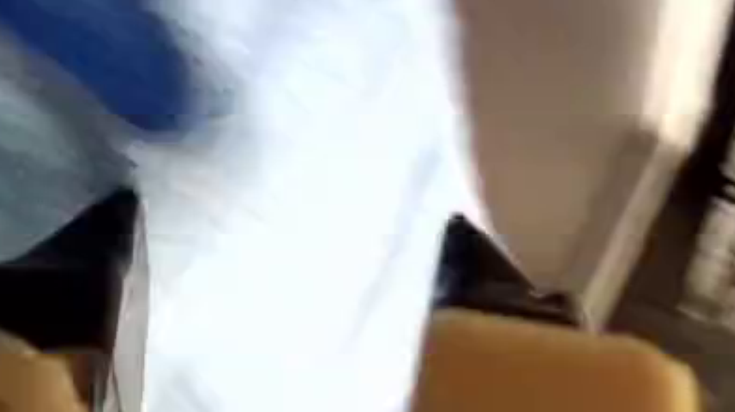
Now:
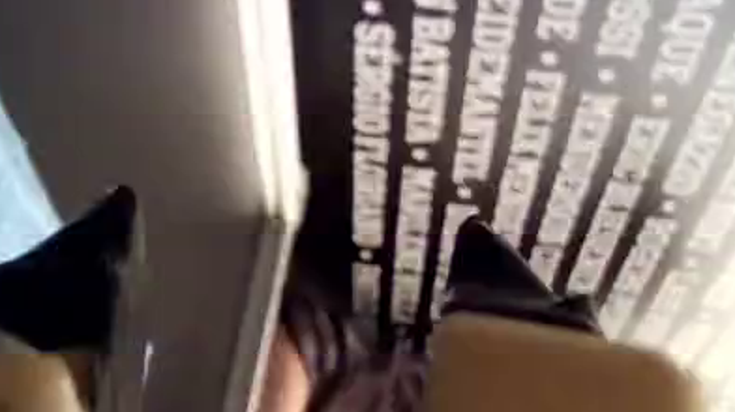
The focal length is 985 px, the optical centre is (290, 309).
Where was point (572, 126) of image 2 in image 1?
out of view
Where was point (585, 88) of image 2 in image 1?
out of view
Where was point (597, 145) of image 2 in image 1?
out of view
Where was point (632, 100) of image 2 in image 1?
out of view
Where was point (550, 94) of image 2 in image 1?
out of view
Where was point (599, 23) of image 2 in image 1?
out of view
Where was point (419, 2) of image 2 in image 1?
out of view
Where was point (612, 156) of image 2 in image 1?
out of view
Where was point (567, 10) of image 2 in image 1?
out of view
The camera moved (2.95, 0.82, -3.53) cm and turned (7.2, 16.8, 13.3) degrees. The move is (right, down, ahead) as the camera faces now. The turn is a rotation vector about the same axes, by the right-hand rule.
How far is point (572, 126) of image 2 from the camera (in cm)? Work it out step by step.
Match in image 1: out of view, so can't triangulate
Depth by eye ≈ 78.9 cm
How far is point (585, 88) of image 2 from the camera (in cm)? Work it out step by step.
Match in image 1: out of view, so can't triangulate
Depth by eye ≈ 74.8 cm
